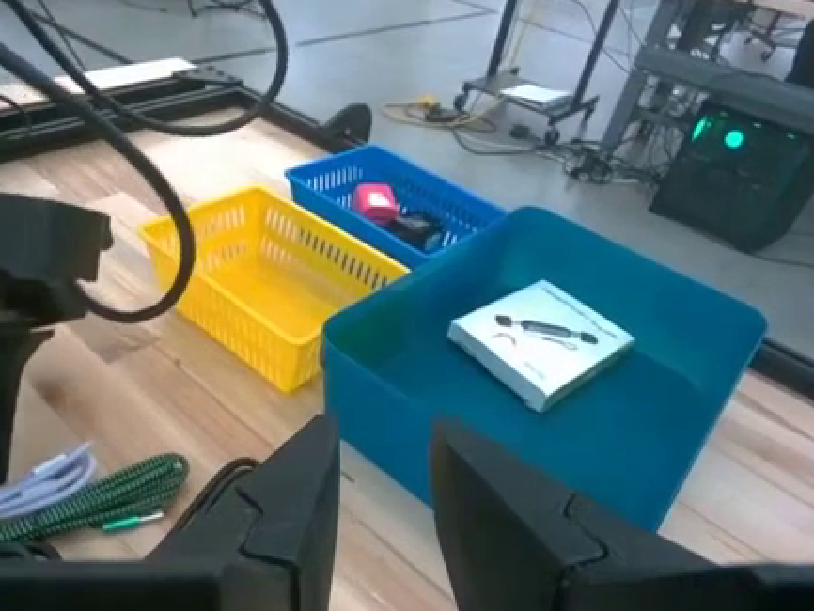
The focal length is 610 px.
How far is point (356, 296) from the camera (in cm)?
43.8
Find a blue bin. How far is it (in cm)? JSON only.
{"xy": [619, 435], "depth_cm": 39.3}
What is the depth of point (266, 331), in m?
0.351
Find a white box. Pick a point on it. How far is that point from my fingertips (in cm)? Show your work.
Where the fingertips would meet: pixel (387, 437), depth ~ 10.9 cm
White box: pixel (540, 339), depth ~ 42.6 cm
Ahead = object depth - fingertip depth = 42.6 - 10.9 = 31.7 cm
Right of the fingertips ~ 13.7 cm
Down from the fingertips ~ -1.4 cm
Distance = sqrt(ahead**2 + right**2 + down**2) = sqrt(31.7**2 + 13.7**2 + (-1.4)**2) = 34.6 cm
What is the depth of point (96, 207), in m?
0.523
